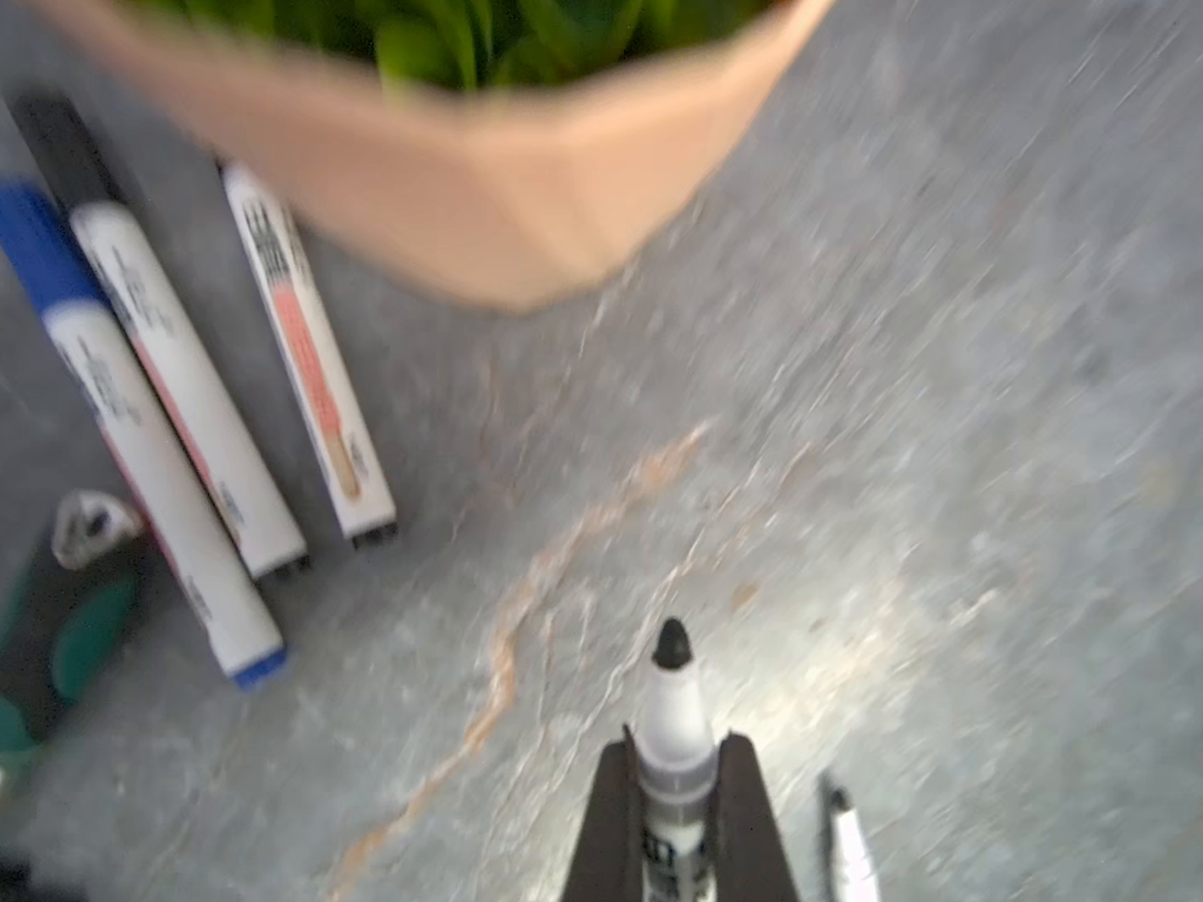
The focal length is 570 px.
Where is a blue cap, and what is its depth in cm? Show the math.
Position in the image: (41, 247)
Edge pixels: (4, 180), (69, 301)
Span in the image = sqrt((69 - 4)^2 + (301 - 180)^2) = 137 px
Real span ≈ 3.4 cm
Depth = focal length * real span / span in the image = 570 * 3.4 / 137 = 14.1 cm
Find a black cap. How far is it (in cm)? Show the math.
Position in the image: (52, 128)
Edge pixels: (33, 89), (91, 203)
Span in the image = sqrt((91 - 33)^2 + (203 - 89)^2) = 128 px
Real span ≈ 3.4 cm
Depth = focal length * real span / span in the image = 570 * 3.4 / 128 = 15.1 cm
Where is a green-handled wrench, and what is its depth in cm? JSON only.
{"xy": [69, 606], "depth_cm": 14.2}
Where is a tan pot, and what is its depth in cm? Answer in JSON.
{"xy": [497, 194], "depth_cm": 7.7}
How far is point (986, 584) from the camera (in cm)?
21.4
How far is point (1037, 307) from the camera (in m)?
0.22
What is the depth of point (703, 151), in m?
0.09
